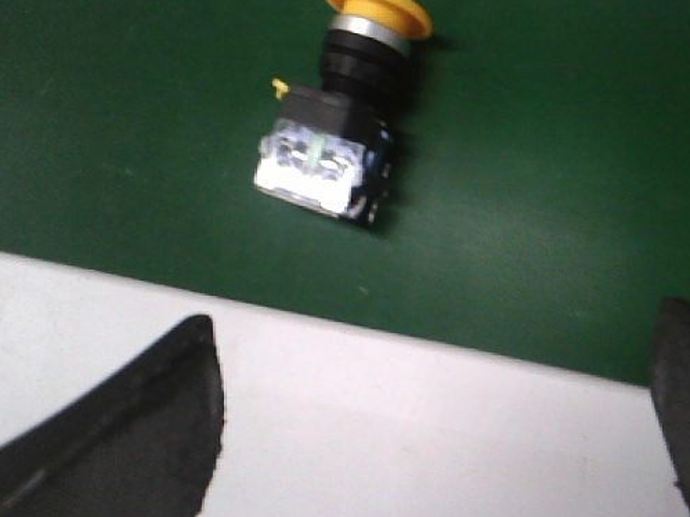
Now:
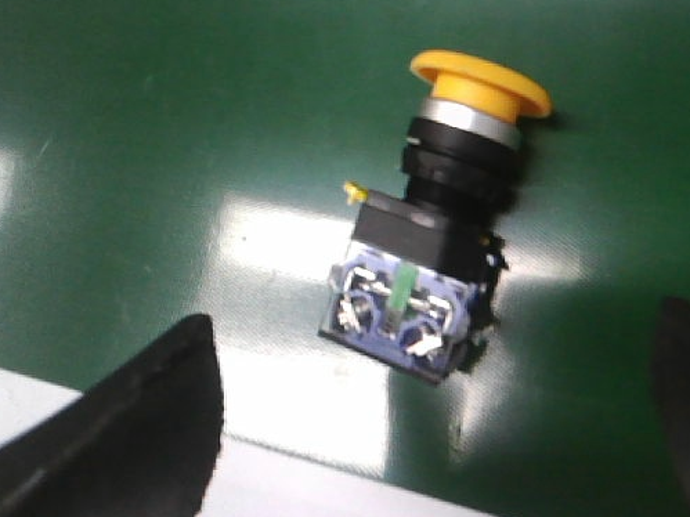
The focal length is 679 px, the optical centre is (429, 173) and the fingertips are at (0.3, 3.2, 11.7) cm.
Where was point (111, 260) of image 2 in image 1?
[97, 166]
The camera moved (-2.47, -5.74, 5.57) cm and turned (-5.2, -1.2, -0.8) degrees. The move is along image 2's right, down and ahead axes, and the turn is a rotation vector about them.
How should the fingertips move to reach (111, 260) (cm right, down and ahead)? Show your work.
Same point in image 1: (97, 166)
Lens distortion: small
Without the rotation = (97, 166) rotated by (5.2, 1.2, 0.8) degrees = (113, 100)
Shift in y = 100 - 260 = -160 px
Pixels from centre = 100 - 173 = -73 px
Depth = (focal length × move down - pixels from centre × move ahead) / shift = (679 × (-5.74) - (-73) × 5.57) / (-160) = (-3897.46 - (-406.61)) / (-160) = -3490.85 / (-160) = 21.8 cm
Right of the camera = (x - centre x) × depth / focal length = (111 - 429) × 21.8 / 679 = -10.2 cm
Down from the camera = (y - centre y) × depth / focal length = (260 - 173) × 21.8 / 679 = 2.8 cm
Offset = (right, down, depth) - fingertips = (-10.2, 2.8, 21.8) - (0.3, 3.2, 11.7) = (-10.5, -0.4, 10.1) cm
Would the fingertips close on that exact spot? no
